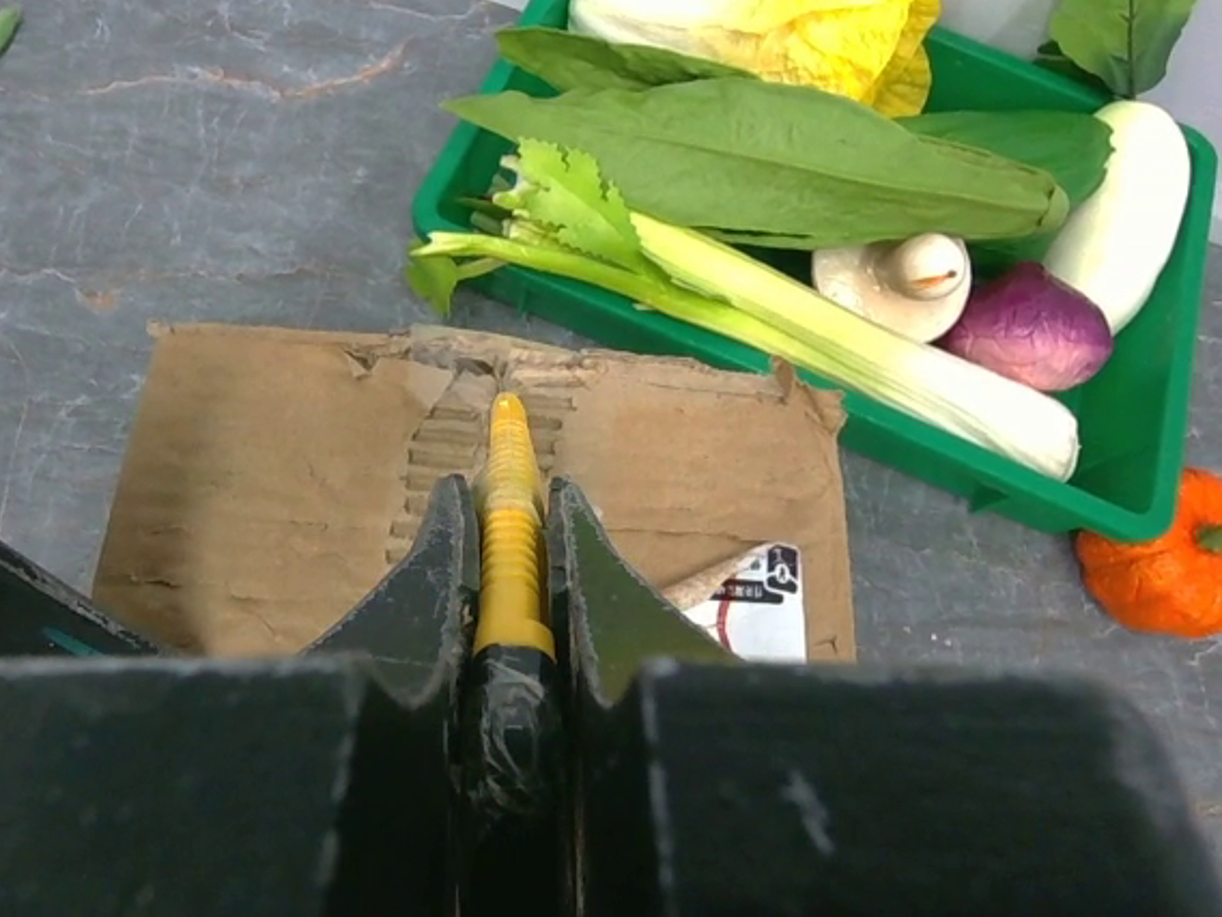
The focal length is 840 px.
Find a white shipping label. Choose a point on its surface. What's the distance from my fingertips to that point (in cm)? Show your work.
Where the fingertips would meet: pixel (516, 504), depth ≈ 14.9 cm
White shipping label: pixel (756, 614), depth ≈ 20.9 cm
Ahead = object depth - fingertip depth = 20.9 - 14.9 = 6.0 cm
Right of the fingertips ≈ 5.9 cm
Down from the fingertips ≈ 3.5 cm
Total distance = sqrt(ahead^2 + right^2 + down^2) = sqrt(6.0^2 + 5.9^2 + 3.5^2) = 9.1 cm
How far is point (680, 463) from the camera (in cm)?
22.0
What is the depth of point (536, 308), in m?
0.429
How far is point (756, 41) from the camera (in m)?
0.405
